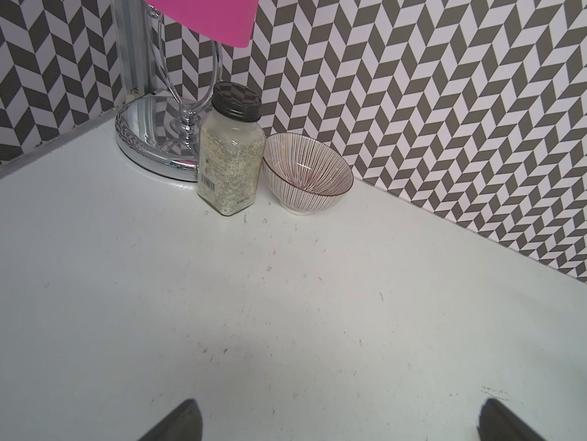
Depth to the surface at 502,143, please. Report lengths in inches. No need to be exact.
16 in.
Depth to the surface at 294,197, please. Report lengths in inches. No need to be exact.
13 in.
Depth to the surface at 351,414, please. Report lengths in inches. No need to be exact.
8 in.
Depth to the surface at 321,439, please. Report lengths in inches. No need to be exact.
8 in.
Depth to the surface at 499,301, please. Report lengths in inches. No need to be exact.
14 in.
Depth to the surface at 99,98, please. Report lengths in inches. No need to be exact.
18 in.
